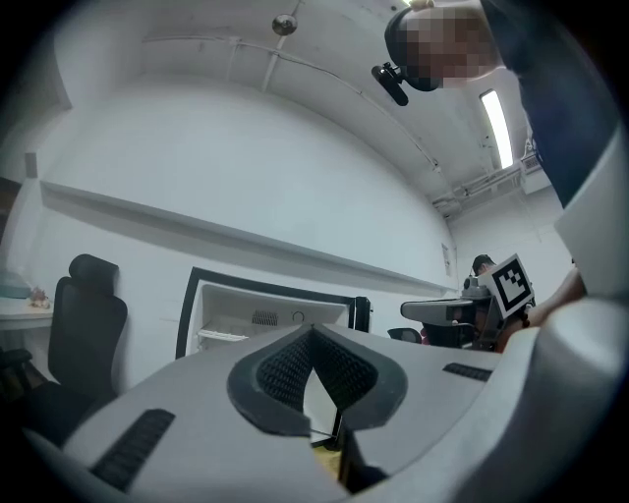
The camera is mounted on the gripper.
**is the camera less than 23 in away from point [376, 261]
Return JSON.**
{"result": false}

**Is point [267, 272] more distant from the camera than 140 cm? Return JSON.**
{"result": false}

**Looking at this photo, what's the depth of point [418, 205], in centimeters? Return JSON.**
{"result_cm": 191.4}

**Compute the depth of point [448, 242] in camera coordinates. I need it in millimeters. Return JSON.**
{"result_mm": 2380}

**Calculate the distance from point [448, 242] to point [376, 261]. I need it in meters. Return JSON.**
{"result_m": 2.601}

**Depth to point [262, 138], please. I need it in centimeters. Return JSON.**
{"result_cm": 91.2}

